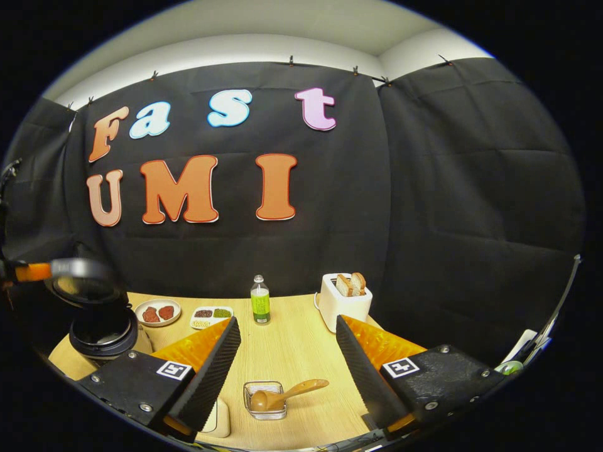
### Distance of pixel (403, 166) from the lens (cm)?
83.5 cm

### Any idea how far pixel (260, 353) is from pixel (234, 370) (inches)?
4.0 in

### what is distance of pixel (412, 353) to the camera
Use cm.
7.8 cm

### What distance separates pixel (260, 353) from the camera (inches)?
17.6 in

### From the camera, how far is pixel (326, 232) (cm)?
88.2 cm

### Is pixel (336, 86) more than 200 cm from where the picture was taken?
no

